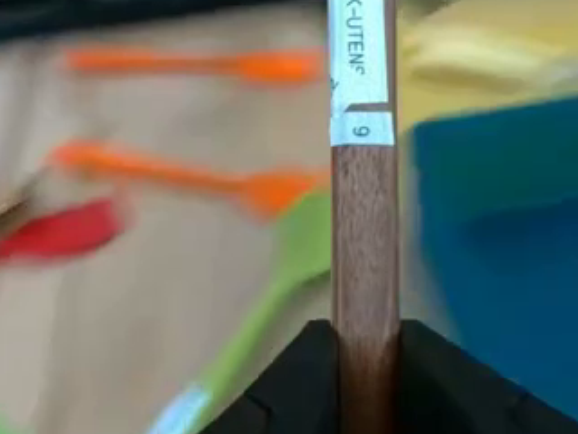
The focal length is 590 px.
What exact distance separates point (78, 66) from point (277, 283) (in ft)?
0.952

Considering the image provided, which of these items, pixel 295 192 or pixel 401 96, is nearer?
pixel 295 192

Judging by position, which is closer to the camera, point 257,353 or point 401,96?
point 257,353

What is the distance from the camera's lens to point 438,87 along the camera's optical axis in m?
0.423

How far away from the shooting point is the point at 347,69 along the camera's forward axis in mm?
106

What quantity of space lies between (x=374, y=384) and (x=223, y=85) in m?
0.377

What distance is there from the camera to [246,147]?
39.2 centimetres

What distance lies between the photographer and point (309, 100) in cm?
42.3

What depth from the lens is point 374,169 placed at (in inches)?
4.04

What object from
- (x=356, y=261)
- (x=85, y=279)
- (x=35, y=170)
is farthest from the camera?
(x=35, y=170)

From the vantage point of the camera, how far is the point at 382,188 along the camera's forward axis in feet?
0.335

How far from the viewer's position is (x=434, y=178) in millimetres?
312

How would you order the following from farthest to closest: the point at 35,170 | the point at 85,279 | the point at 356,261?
the point at 35,170, the point at 85,279, the point at 356,261

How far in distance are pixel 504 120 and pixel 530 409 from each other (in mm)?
252

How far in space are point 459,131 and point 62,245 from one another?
0.230 metres

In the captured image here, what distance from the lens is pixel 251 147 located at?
39.2cm

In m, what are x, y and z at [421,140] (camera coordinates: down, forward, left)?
(-0.038, 0.294, -0.067)

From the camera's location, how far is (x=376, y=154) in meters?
0.103

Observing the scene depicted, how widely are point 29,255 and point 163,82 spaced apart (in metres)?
0.178

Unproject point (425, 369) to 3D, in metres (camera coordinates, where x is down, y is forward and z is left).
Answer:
(0.022, 0.082, -0.020)

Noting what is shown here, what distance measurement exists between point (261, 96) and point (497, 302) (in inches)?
8.97

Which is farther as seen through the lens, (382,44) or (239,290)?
(239,290)

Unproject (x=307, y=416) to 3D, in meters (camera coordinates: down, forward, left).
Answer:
(0.023, 0.067, -0.002)
